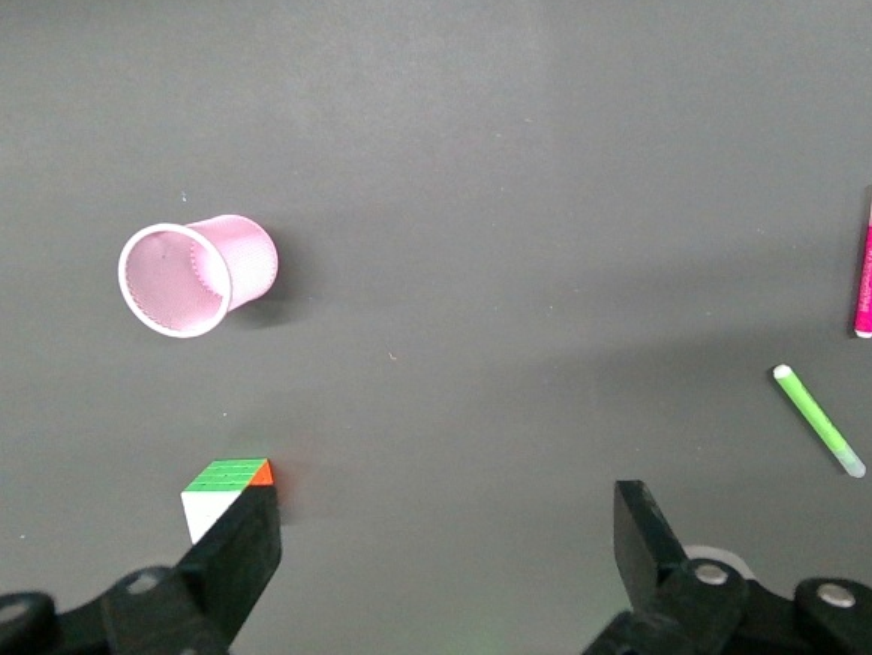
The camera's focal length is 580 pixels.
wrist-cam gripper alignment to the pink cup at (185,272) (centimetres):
25.5 to the left, 5.6 up
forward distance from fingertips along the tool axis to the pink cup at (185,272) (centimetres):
35.2
